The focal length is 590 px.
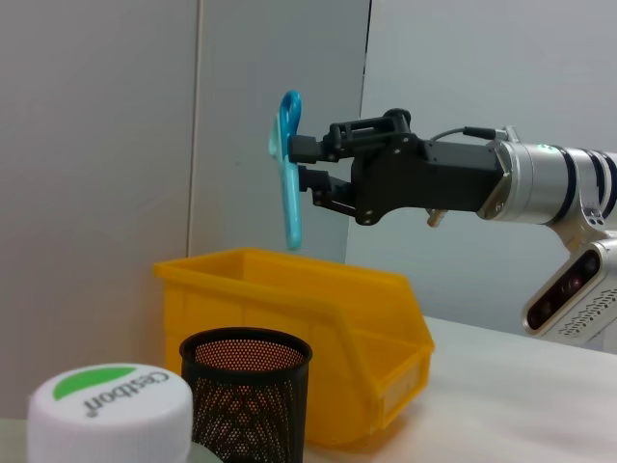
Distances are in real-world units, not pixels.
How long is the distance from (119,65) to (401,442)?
379 mm

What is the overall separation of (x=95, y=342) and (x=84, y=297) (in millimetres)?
44

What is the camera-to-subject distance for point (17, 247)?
417mm

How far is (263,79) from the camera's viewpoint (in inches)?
25.74

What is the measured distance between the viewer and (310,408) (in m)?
0.454

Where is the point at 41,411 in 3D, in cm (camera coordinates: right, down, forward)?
(-4.9, 3.3, 11.1)

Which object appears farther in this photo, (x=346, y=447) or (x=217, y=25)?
(x=217, y=25)

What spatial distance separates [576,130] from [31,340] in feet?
2.418

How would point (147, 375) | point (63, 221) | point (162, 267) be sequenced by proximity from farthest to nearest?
1. point (162, 267)
2. point (63, 221)
3. point (147, 375)

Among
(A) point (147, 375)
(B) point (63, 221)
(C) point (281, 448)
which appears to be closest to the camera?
(A) point (147, 375)

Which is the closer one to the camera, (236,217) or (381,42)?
(236,217)

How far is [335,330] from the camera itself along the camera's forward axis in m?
0.430

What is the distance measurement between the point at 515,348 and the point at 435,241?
217mm

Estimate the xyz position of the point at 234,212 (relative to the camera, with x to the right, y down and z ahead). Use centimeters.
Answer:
(-7.3, -2.3, 64.3)

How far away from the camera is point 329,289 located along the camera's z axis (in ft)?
1.875

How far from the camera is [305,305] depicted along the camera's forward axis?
0.438 meters

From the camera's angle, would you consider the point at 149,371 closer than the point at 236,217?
Yes

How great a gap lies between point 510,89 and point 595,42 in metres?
0.123

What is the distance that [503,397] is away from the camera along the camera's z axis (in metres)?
0.586

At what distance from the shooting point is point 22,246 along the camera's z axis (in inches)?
16.56

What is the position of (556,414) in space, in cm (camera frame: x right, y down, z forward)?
(23.9, 16.9, 55.6)

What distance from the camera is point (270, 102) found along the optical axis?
2.207ft

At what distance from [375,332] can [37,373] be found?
0.288 metres
